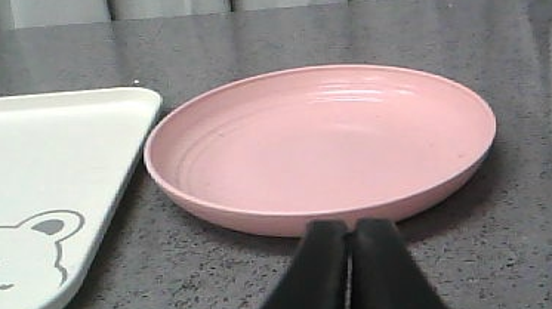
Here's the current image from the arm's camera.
Would the pink plate remain out ahead of the end effector after it moves 10 cm forward?
Answer:
yes
What's the spacing between the jaw tips and the tray seen at 2,188, in cm?
Answer:
36.7 cm
Sideways, where's the pink plate compared to the fingertips, in cm?
Answer:
4.4 cm to the left
